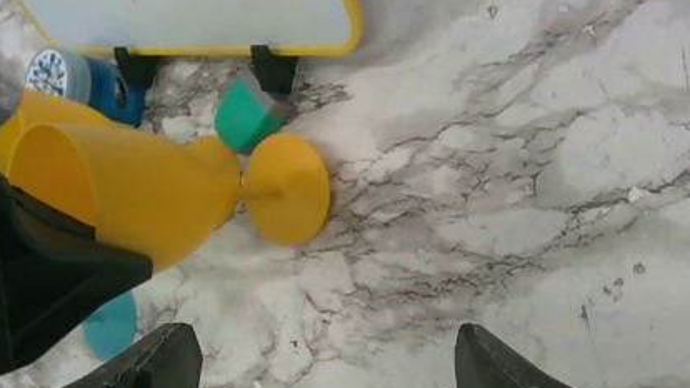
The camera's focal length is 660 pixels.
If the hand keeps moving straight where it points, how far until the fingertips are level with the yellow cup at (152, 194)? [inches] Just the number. 5.6
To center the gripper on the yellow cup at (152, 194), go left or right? left
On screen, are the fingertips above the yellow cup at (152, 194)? no
